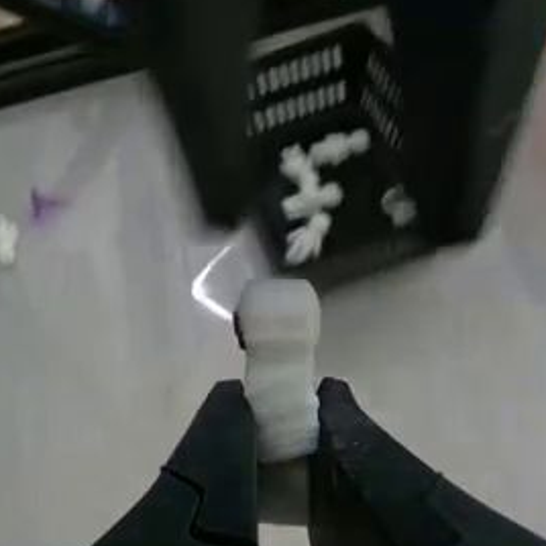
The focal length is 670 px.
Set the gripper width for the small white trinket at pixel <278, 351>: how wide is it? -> 0.4 in
